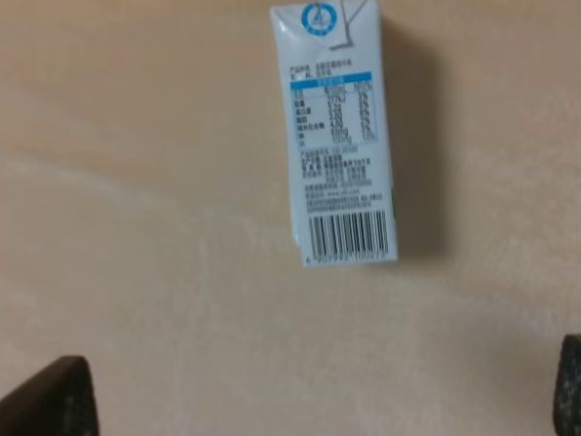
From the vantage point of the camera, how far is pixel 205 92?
311mm

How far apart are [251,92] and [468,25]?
11.3cm

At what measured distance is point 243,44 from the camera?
0.306 m

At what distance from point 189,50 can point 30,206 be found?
0.407 ft

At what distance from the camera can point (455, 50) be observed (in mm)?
297

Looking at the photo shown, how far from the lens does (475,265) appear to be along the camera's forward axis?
0.315 m

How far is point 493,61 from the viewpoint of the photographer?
29.7 centimetres

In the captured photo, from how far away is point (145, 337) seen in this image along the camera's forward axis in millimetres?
338

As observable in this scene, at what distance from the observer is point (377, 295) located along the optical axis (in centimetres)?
32.2

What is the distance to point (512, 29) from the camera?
0.294 m

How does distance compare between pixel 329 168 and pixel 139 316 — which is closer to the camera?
pixel 329 168

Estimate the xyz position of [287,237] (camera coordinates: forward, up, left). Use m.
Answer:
(0.321, -0.011, 0.002)

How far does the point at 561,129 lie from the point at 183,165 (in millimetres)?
196

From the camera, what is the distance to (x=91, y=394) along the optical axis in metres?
0.115

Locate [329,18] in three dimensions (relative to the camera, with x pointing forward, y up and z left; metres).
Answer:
(0.232, 0.078, -0.015)

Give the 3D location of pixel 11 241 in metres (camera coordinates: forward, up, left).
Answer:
(0.334, -0.013, 0.157)

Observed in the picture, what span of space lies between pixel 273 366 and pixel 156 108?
156mm

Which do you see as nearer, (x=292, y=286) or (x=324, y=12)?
(x=324, y=12)

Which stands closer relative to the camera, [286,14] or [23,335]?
[286,14]

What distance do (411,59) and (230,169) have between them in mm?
109

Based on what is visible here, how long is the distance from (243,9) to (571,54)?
16.5cm
